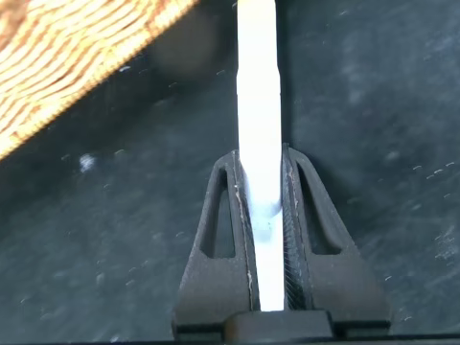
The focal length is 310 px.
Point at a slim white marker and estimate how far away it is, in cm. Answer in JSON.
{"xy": [257, 96], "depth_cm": 10.3}
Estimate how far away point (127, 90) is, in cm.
12.5
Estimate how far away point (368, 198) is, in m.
0.13
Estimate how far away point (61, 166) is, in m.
0.13
